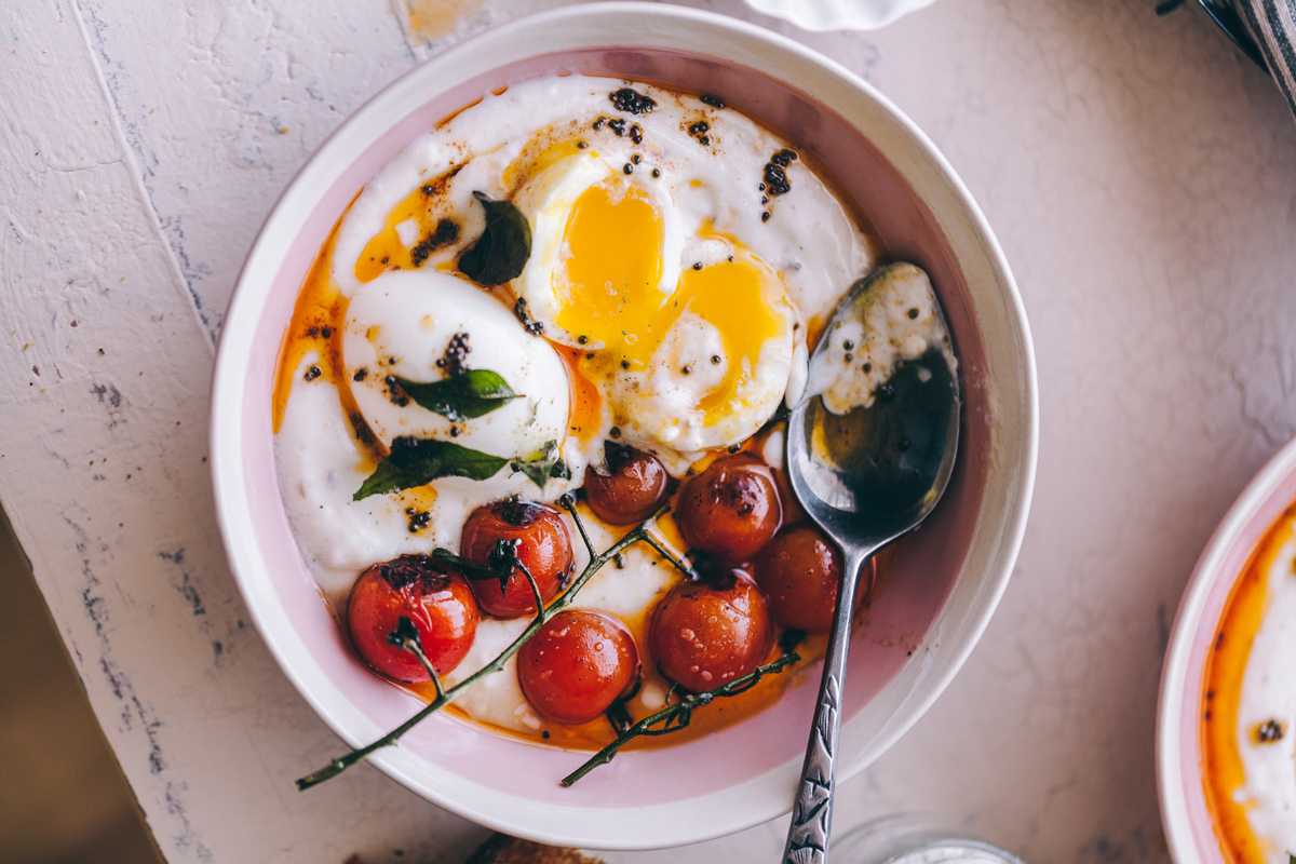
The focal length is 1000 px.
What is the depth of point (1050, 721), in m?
0.259
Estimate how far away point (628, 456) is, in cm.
22.5
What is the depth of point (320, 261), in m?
0.214
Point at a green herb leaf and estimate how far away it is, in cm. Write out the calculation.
Pixel: (427, 466)
Endpoints: (361, 483), (505, 459)
Size in pixels = sqrt((505 - 361)^2 + (483 - 459)^2) = 146 px
Actual size ≈ 3.1 cm
Distance from the camera = focal length * actual size / size in pixels = 1000 * 3.1 / 146 = 21.2 cm
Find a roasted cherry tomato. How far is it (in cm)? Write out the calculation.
Pixel: (417, 604)
Endpoints: (346, 605), (475, 625)
Size in pixels = sqrt((475 - 346)^2 + (625 - 605)^2) = 131 px
Actual size ≈ 2.7 cm
Distance from the camera = focal length * actual size / size in pixels = 1000 * 2.7 / 131 = 20.6 cm
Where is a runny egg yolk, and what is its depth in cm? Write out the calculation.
Pixel: (639, 298)
Endpoints: (564, 239), (758, 350)
Size in pixels = sqrt((758 - 564)^2 + (350 - 239)^2) = 224 px
Actual size ≈ 4.9 cm
Distance from the camera = focal length * actual size / size in pixels = 1000 * 4.9 / 224 = 21.9 cm
